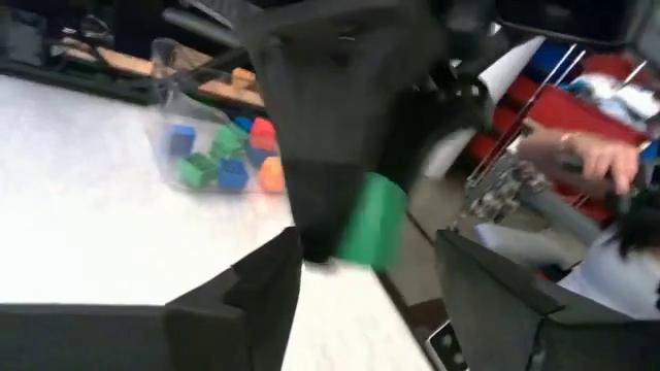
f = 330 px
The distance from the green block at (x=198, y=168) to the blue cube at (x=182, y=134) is 3.9 cm.
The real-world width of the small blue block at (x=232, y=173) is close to 3.2 cm.
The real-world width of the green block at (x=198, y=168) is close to 3.9 cm.
